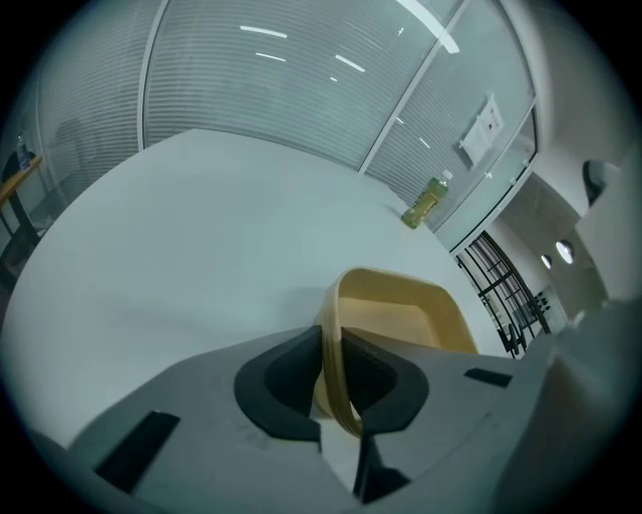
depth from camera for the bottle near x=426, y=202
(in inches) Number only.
15.6
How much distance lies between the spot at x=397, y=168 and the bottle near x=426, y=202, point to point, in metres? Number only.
0.499
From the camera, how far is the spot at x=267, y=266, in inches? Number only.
6.5
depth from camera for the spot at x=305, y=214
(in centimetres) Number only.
26.4
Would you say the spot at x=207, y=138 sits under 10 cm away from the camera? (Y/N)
N
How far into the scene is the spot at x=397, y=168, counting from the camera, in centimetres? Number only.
74.6
